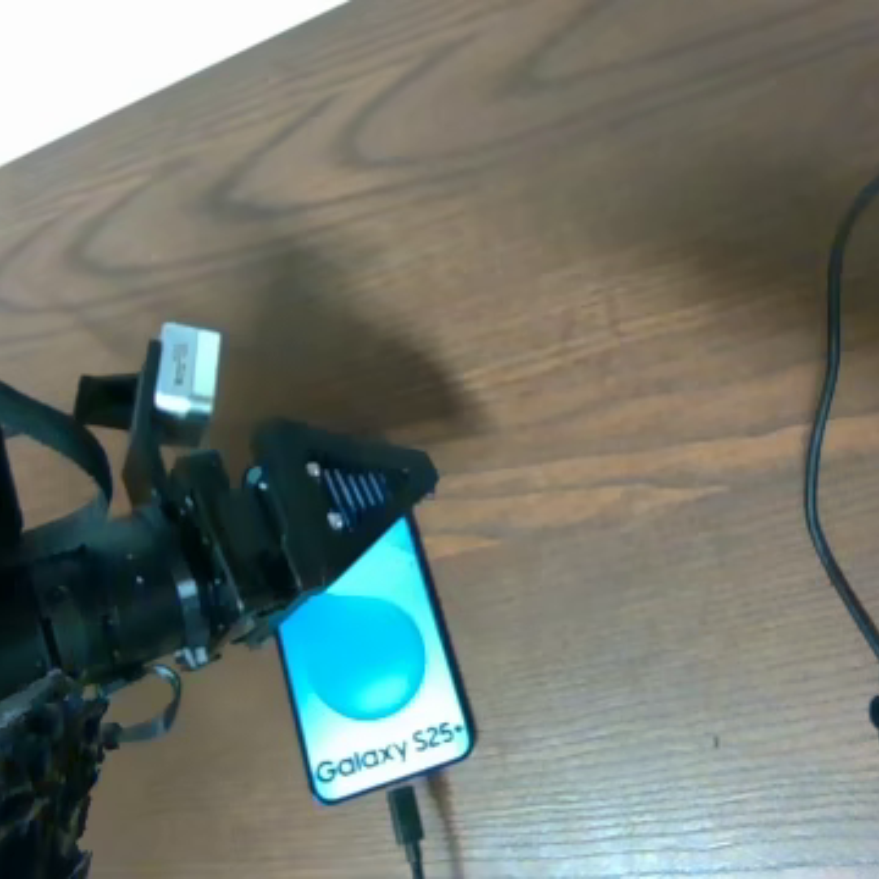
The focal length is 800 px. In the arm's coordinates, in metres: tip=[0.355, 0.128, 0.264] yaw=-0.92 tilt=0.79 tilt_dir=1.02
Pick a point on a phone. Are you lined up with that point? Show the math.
Phone: pixel (379, 706)
Going straight down, the gripper lands at: (673, 691)
Error right in the image ≈ -0.122 m
Error up in the image ≈ -0.007 m
Image right, in the arm's axes = (cos(yaw), sin(yaw)) = (cos(-0.92), sin(-0.92)) = (0.606, -0.796)
Image up, in the arm's axes = (-sin(yaw), cos(yaw)) = (0.796, 0.606)
Move = error right × image right + error up × image up = -0.122 × (0.606, -0.796) + (-0.007) × (0.796, 0.606) = (-0.080, 0.093) m
New position = tip + move = (0.355, 0.128) + (-0.080, 0.093) = (0.275, 0.221) m
Distance to move = √((-0.080)² + 0.093²) = 0.123 m
Lined up (within 0.02 m)? 0.123 ≥ 0.02, so no
